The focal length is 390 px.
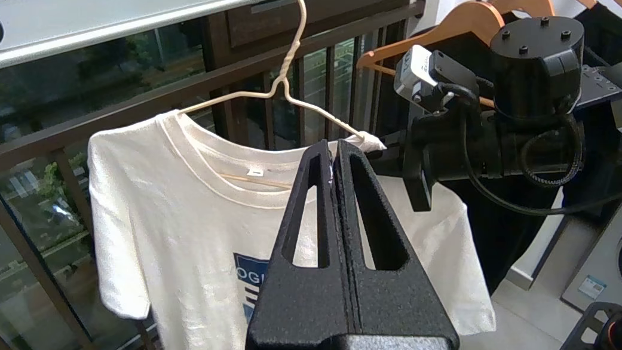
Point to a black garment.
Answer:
[613, 27]

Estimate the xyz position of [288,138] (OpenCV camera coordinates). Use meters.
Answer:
(-0.071, -0.111, 1.193)

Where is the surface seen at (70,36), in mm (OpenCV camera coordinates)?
(-163, -94, 255)

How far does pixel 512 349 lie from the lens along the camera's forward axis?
141.4cm

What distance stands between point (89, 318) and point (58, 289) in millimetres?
156

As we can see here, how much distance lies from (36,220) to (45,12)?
27.51 inches

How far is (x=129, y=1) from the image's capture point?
0.279 metres

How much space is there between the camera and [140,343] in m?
1.159

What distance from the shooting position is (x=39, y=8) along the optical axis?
23.6 cm

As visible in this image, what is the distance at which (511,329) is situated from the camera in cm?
144.8

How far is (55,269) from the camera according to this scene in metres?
0.859

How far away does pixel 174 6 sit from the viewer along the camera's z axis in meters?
0.313

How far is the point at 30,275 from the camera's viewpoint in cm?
82.0
